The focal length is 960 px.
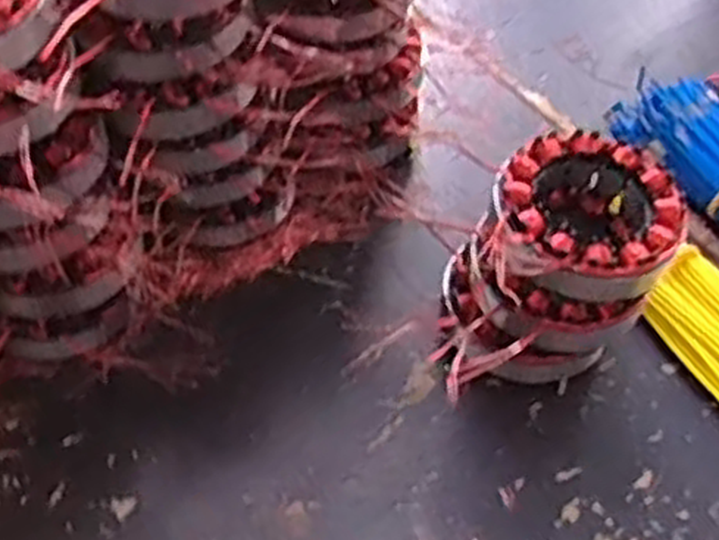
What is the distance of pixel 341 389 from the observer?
0.490m

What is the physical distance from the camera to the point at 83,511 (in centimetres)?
43.5

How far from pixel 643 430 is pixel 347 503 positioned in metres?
0.155

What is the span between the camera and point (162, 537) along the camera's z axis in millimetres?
431

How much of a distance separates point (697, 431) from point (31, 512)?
326 millimetres

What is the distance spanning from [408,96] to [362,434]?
0.632 feet

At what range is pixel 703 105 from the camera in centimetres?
58.9

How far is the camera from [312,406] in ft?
1.583

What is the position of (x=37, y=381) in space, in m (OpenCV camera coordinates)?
(-0.164, 0.057, 0.479)

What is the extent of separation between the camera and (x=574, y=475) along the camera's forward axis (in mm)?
465

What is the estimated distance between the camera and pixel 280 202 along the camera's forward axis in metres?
0.524

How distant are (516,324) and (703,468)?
0.118 meters

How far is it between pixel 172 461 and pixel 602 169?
0.820 feet

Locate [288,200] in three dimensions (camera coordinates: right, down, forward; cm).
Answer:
(-3.9, -3.7, 52.1)

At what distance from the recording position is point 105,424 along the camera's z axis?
1.525ft

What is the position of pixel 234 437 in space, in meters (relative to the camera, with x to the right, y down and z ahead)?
(-0.062, 0.083, 0.466)

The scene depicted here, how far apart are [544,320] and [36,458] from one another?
0.817ft

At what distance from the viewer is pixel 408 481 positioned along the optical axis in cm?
45.8
